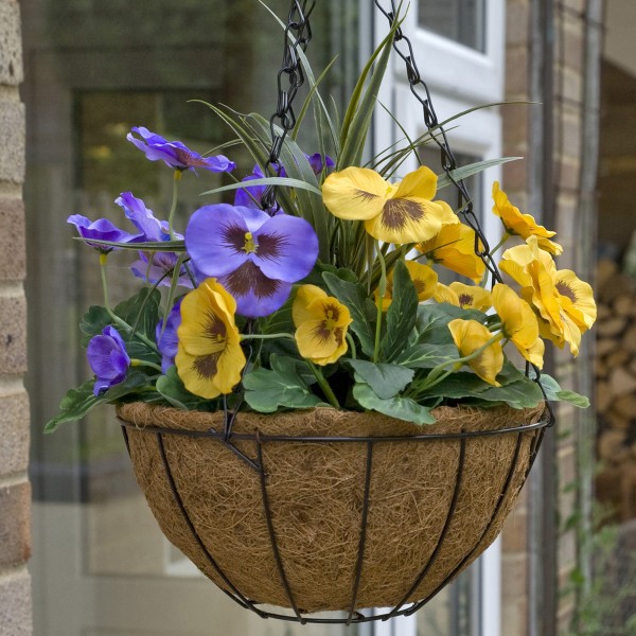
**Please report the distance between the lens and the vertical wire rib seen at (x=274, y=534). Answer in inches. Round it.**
Roughly 43 in

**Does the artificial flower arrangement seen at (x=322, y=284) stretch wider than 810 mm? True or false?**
False

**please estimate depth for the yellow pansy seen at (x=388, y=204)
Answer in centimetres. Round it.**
Roughly 108 cm

